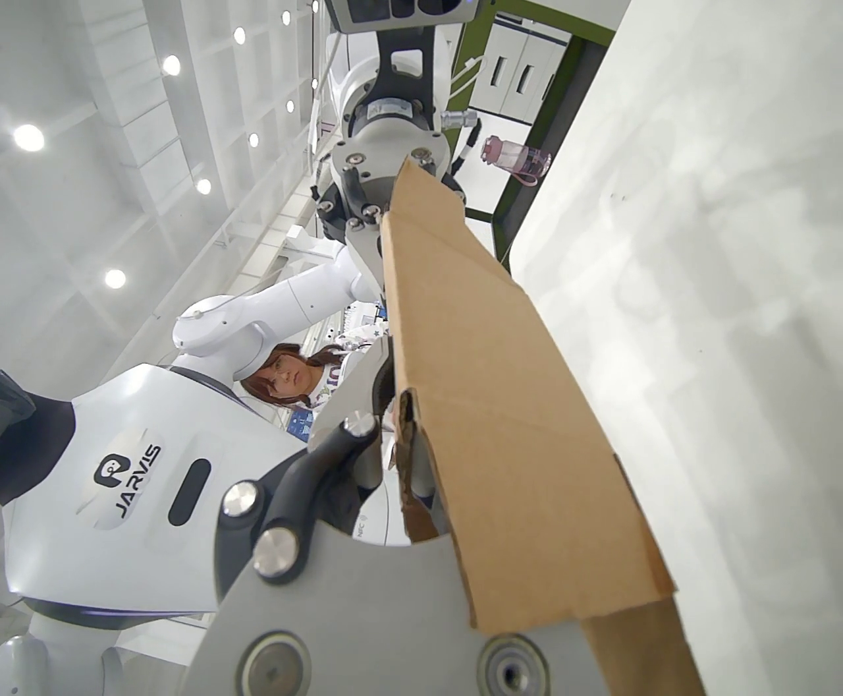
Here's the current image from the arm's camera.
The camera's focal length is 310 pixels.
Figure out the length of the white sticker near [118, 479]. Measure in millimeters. Roughly 99 millimeters.
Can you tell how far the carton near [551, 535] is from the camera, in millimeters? Depth: 62 millimeters.
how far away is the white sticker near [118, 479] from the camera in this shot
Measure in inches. It's 11.7 inches away.
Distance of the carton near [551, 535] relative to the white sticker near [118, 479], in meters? Straight line: 0.413 meters.
